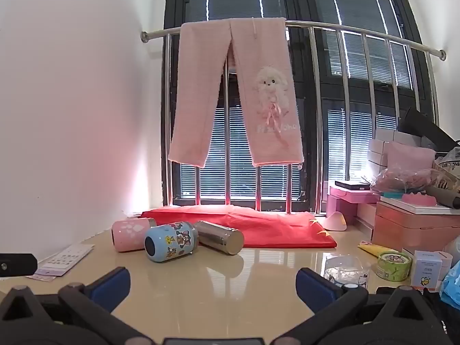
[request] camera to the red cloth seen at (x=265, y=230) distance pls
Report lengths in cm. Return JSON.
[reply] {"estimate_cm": 79.4}
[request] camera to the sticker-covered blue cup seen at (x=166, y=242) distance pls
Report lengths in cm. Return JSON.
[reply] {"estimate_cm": 55.6}
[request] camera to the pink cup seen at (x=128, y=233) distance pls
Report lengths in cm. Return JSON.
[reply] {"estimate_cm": 62.2}
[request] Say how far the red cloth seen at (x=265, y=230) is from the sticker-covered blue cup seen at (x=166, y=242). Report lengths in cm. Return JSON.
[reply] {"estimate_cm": 35.8}
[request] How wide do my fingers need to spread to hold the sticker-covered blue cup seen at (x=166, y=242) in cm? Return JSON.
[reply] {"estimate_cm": 8.1}
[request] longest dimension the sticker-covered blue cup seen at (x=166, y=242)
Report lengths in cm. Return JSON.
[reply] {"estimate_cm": 13.0}
